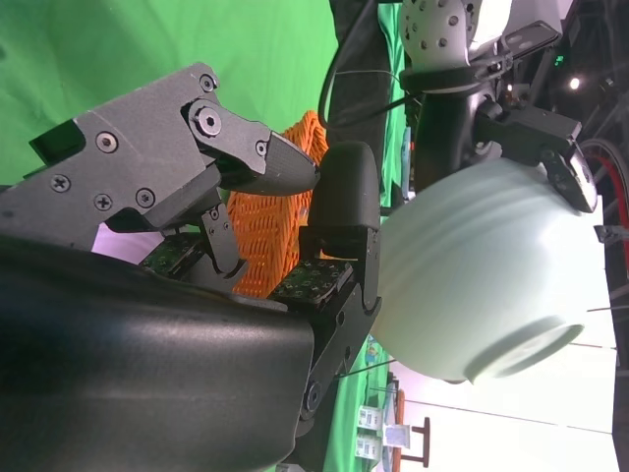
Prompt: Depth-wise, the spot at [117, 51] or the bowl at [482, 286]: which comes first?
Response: bowl at [482, 286]

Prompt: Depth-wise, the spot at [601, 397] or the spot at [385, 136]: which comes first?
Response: spot at [385, 136]

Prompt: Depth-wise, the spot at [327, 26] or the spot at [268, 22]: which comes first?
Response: spot at [268, 22]

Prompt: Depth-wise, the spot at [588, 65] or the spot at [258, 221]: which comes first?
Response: spot at [258, 221]

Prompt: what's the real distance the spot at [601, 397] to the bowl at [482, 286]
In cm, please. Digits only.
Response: 201.0

